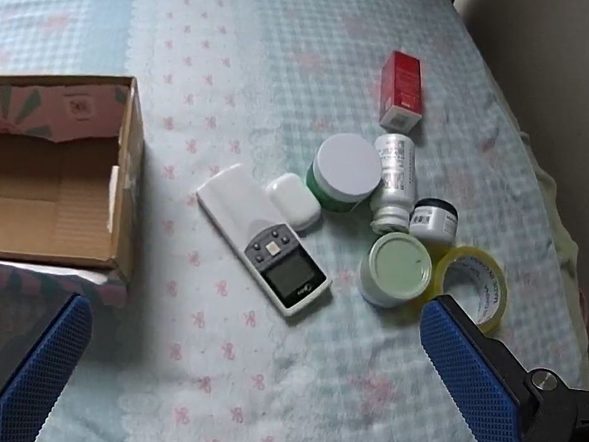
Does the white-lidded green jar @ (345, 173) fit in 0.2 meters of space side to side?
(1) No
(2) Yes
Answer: 2
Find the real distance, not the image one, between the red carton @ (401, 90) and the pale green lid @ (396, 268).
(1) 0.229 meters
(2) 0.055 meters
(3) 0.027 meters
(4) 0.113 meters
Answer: 1
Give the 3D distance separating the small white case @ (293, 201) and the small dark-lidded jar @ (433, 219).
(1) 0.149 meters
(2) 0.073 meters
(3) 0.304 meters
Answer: 1
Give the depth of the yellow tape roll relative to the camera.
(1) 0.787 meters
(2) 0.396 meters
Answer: 2
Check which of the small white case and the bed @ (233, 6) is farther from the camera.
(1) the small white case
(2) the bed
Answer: 2
